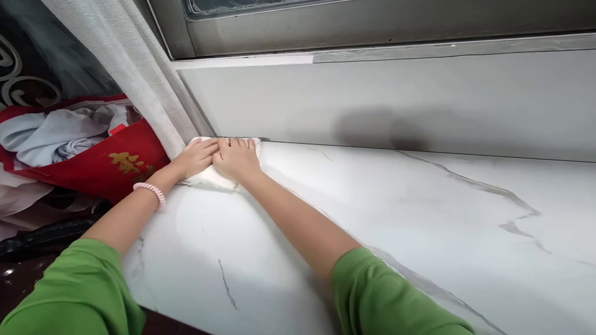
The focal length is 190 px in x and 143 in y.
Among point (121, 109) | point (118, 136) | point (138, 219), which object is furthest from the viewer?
point (121, 109)

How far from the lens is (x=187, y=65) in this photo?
0.996 feet

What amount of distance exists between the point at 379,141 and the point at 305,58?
10.35 inches

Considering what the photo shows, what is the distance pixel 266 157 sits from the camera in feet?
1.288

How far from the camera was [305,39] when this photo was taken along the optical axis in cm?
36.8

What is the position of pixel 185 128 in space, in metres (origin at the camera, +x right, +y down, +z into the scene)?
(-0.247, -0.119, 0.367)

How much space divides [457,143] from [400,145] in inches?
3.07

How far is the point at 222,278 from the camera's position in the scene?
223mm

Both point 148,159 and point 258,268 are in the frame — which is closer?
point 258,268

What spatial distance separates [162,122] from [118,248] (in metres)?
0.282

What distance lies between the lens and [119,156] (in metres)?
0.242

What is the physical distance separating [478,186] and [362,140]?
0.609 ft

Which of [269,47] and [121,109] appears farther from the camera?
[269,47]

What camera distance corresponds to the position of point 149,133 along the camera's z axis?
0.907 ft

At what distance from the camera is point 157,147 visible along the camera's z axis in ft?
1.020

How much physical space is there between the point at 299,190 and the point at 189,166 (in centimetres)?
20.1

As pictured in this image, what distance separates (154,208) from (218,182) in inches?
4.60

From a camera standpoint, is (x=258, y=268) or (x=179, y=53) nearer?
(x=258, y=268)

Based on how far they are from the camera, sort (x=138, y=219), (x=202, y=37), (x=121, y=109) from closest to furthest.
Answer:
(x=138, y=219) < (x=121, y=109) < (x=202, y=37)

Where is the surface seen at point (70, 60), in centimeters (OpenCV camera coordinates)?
(-41.0, -27.2, 21.7)

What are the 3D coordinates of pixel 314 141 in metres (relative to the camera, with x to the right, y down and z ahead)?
(0.034, -0.081, 0.476)

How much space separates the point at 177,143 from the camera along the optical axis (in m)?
0.353

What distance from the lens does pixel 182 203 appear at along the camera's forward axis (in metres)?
0.282
